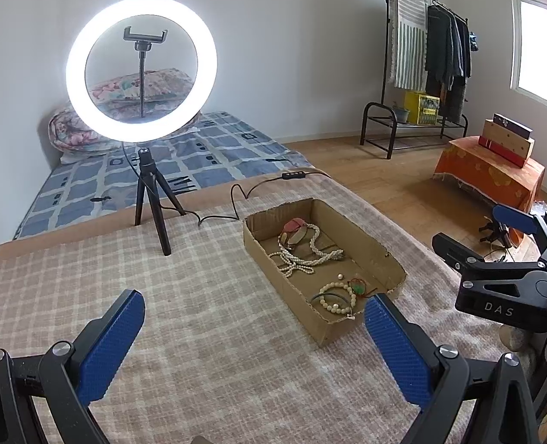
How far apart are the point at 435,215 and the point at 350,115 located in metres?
1.297

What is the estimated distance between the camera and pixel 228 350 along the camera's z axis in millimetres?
328

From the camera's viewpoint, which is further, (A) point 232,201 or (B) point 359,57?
(B) point 359,57

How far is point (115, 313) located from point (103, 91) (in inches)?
46.56

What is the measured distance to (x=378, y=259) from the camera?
1.402 ft

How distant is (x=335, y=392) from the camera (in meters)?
0.280

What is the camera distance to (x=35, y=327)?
0.290 meters

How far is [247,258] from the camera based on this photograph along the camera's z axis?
1.579ft

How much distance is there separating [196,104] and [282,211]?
0.850ft

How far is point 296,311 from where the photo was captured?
36.9 centimetres

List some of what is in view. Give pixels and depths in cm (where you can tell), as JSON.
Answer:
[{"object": "bed", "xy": [174, 161], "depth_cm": 90.5}, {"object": "clothes rack", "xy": [424, 58], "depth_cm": 166.3}, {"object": "orange-covered stand", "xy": [488, 170]}, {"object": "tripod", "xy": [154, 213], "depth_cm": 47.4}, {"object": "necklace", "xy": [307, 258]}, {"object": "box", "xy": [286, 291], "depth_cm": 37.7}]

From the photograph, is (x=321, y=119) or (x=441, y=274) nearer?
(x=441, y=274)

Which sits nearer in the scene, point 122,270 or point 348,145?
point 122,270

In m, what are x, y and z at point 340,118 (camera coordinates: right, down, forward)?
(0.586, -0.887, 2.127)

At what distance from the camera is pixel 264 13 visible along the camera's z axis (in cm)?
138.5

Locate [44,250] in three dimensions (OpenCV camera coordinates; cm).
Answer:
(-52.7, 7.0, 44.4)

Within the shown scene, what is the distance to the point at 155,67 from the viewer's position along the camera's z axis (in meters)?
1.305

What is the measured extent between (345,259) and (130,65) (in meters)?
1.554
